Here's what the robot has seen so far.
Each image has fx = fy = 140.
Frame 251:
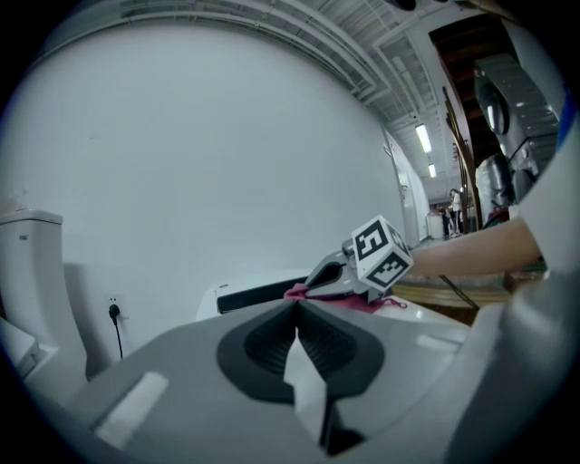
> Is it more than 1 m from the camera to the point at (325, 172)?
no
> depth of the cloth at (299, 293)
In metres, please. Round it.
about 0.25 m
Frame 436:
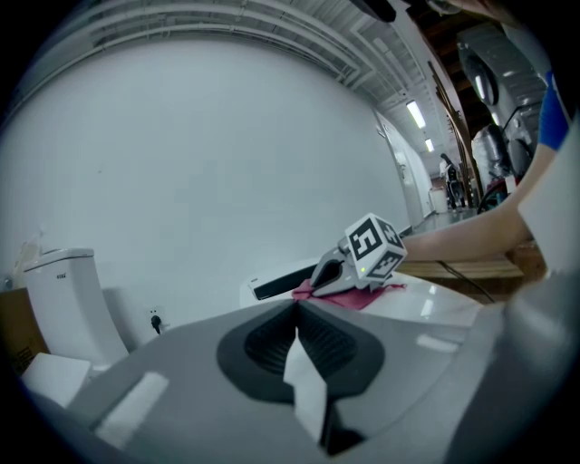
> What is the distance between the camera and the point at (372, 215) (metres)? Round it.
about 0.19 m
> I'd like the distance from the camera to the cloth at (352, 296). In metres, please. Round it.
about 0.23 m
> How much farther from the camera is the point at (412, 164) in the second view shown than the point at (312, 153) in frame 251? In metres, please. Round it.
1.67 m
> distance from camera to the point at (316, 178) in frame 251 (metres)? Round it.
about 0.72 m
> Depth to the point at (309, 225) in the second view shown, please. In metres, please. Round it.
about 0.70 m
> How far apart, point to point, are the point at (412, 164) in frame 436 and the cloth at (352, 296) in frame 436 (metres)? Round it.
about 3.84 m
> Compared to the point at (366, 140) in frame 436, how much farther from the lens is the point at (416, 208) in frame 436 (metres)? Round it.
about 0.68 m
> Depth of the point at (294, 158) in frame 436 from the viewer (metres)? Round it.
about 0.71 m
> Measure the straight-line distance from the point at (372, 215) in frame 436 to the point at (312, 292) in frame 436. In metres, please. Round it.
about 0.19 m
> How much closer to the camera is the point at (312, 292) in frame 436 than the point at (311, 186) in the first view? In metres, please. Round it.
0.42 m
